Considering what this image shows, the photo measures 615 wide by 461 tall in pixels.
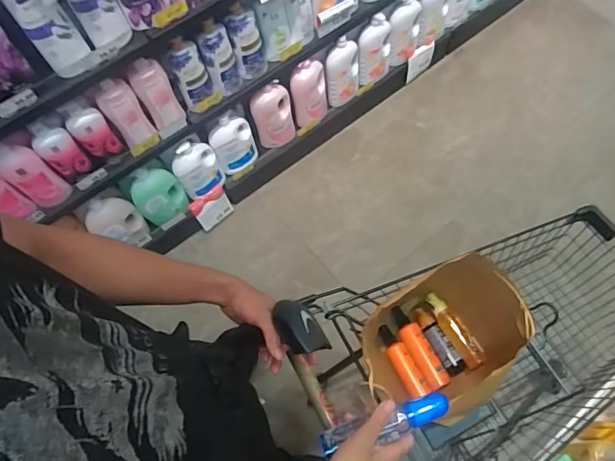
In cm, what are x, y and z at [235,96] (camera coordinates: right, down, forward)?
(-24.3, -45.4, 160.4)

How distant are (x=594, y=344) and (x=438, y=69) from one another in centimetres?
151.9

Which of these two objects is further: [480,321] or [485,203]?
[485,203]

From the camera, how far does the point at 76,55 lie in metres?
1.173

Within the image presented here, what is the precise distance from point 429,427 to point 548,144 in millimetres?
1557

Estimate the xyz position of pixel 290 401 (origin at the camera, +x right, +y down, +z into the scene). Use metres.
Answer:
(-0.058, 0.590, 1.523)

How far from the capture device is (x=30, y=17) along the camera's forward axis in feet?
3.537

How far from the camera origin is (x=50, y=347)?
32.6 cm

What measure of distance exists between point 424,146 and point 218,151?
873 mm

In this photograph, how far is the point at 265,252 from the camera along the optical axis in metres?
1.806

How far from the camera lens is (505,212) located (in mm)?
1812

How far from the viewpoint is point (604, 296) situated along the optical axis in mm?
1030

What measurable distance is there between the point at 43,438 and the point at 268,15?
4.712ft

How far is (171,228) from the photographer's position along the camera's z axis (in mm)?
1763

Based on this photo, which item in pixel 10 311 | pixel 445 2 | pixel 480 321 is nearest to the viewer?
pixel 10 311

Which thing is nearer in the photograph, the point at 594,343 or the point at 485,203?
the point at 594,343

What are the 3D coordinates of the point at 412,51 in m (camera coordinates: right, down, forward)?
(0.459, -0.774, 2.008)

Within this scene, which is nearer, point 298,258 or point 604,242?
point 604,242

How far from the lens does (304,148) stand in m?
1.971

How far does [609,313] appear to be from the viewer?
1.029 metres

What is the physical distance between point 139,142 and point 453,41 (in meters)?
1.620

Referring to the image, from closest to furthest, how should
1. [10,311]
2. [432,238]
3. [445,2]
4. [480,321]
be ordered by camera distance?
[10,311] < [480,321] < [432,238] < [445,2]

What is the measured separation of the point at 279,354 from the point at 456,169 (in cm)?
147.9
